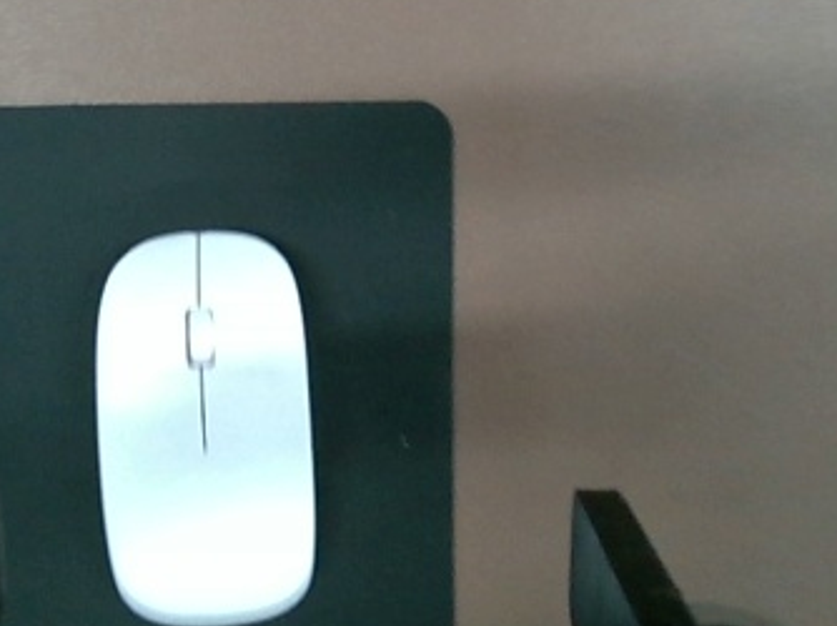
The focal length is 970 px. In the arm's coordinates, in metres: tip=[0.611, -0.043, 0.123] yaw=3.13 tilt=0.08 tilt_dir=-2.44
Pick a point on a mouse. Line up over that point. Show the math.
Mouse: pixel (204, 424)
Where the gripper would land: (286, 378)
Offset right in the picture ≈ -0.024 m
Offset up in the picture ≈ -0.012 m
Picture right, in the arm's axes = (cos(yaw), sin(yaw)) = (cos(3.13), sin(3.13)) = (-1.000, 0.012)
Picture up, in the arm's axes = (-sin(yaw), cos(yaw)) = (-0.012, -1.000)
Move = offset right * picture right + offset up * picture up = -0.024 * (-1.000, 0.012) + (-0.012) * (-0.012, -1.000) = (0.024, 0.012) m
Goal = tip + move = (0.611, -0.043) + (0.024, 0.012) = (0.635, -0.031) m
Length of the move = sqrt(0.024^2 + 0.012^2) = 0.027 m
Lined up already (within 0.02 m)? 0.027 >= 0.02, so no
